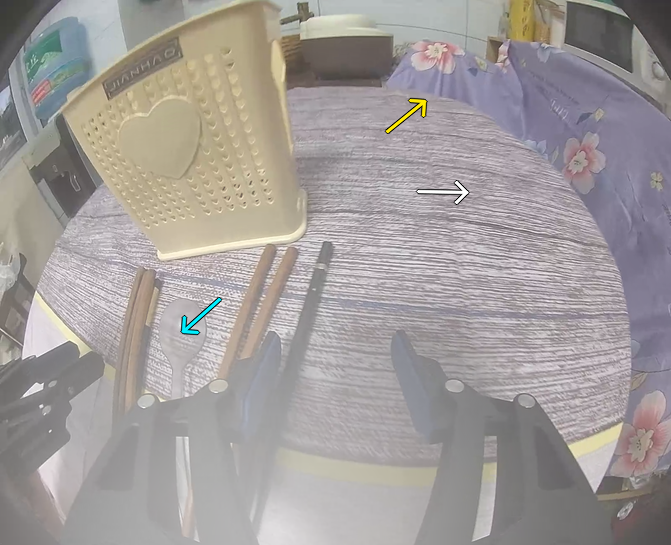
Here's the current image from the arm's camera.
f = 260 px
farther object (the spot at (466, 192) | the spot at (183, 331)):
the spot at (466, 192)
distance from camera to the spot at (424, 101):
35 cm
